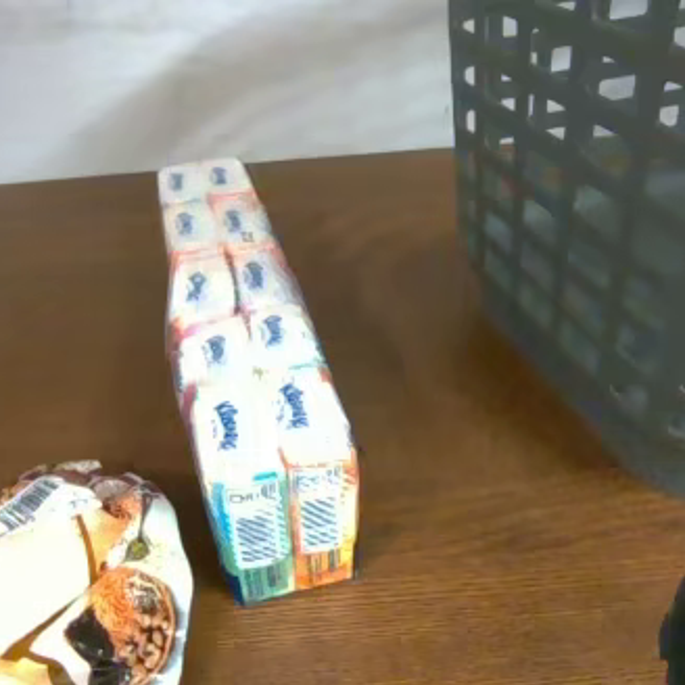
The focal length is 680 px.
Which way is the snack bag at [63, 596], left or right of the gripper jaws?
left
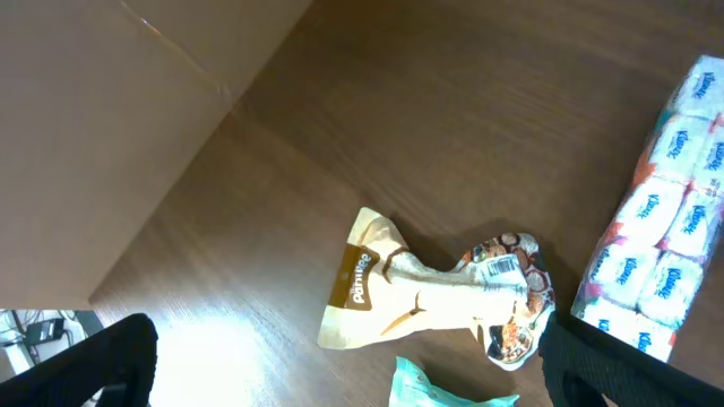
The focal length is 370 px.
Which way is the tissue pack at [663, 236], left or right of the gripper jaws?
right
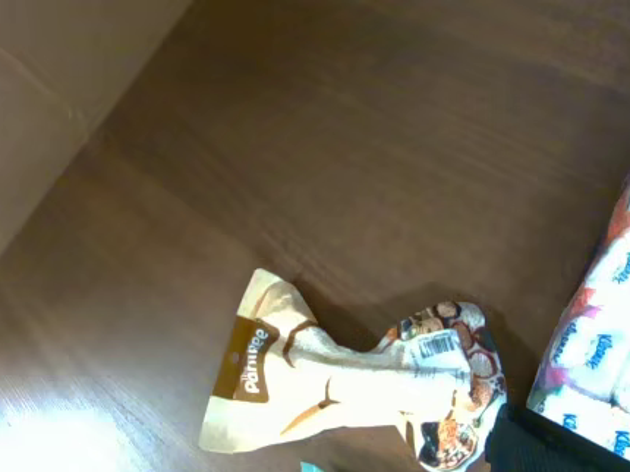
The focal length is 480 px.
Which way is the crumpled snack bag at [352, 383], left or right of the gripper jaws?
right
